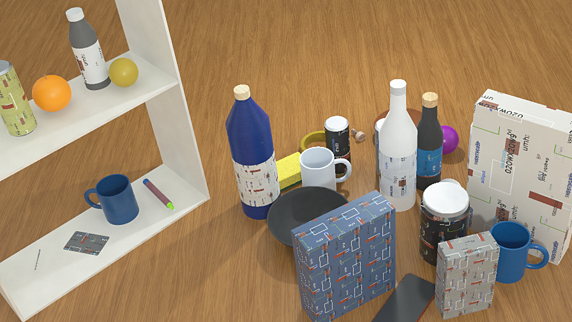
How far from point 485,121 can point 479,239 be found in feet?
0.69

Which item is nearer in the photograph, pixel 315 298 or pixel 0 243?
pixel 315 298

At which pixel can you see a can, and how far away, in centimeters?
[15, 103], 117.4 centimeters

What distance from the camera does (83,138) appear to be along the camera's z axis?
5.709ft

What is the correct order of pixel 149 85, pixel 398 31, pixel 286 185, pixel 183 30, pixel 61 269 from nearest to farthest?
1. pixel 149 85
2. pixel 61 269
3. pixel 286 185
4. pixel 398 31
5. pixel 183 30

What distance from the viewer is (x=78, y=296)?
1.34 m

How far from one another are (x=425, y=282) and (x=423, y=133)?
0.30 metres

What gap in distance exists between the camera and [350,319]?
123.0cm

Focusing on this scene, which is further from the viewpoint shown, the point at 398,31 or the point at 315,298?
the point at 398,31

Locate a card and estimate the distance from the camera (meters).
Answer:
(86, 243), 1.441 meters

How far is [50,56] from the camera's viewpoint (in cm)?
208.1

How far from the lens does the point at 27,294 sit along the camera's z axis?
1.35 metres

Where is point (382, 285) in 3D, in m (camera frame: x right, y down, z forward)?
(0.178, 0.231, 1.248)

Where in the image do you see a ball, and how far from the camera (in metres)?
[123, 72], 1.268 metres

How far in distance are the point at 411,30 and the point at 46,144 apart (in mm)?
1169

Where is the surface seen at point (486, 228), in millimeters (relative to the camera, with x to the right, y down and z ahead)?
(397, 134, 1334)

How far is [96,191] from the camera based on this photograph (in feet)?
4.72

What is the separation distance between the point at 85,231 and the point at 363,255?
64.7 cm

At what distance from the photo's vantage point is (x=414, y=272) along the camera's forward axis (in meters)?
1.30

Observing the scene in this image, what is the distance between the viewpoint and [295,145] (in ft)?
5.34
